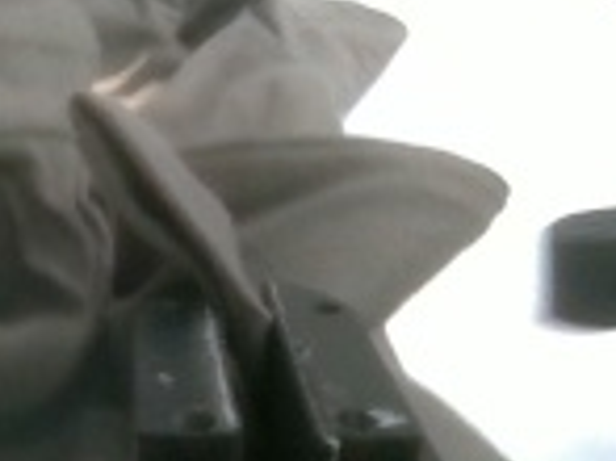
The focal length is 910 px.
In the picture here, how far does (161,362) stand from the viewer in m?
0.088

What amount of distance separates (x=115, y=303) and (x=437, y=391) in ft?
0.381

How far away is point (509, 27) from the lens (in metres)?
0.437

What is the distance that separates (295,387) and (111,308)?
58 mm

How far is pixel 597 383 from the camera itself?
0.261 meters

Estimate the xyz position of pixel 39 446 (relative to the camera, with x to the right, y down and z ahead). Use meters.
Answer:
(-0.041, 0.033, 0.133)

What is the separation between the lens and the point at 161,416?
7.8 centimetres

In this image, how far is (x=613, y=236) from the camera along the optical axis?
8.45 inches

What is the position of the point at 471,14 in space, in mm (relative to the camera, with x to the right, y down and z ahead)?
(69, -93, 431)

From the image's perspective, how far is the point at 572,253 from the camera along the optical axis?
0.711 ft

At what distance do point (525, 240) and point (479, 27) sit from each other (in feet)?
0.496

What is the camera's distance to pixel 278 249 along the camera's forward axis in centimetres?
16.9

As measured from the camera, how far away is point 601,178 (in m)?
0.359

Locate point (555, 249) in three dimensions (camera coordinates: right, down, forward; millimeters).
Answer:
(54, 5, 219)

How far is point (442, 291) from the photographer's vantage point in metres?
0.263

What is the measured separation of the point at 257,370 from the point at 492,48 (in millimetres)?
338
